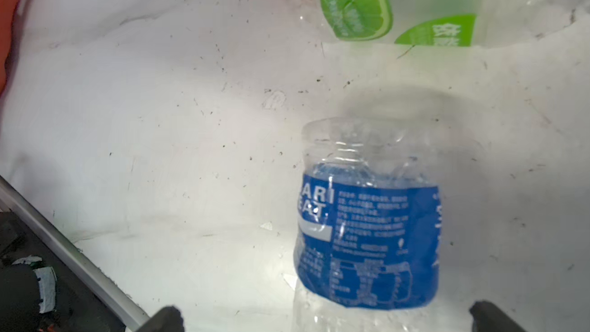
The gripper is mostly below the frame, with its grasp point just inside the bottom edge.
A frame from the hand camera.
Prompt: how far is the Pocari Sweat bottle at 364,253 in front of gripper along the direction its pointing
[mm] A rough figure will do. Digits only.
Response: 27

Prompt: Is the target, the Pocari Sweat bottle at 364,253, left or right of where the fingers are?
Response: right

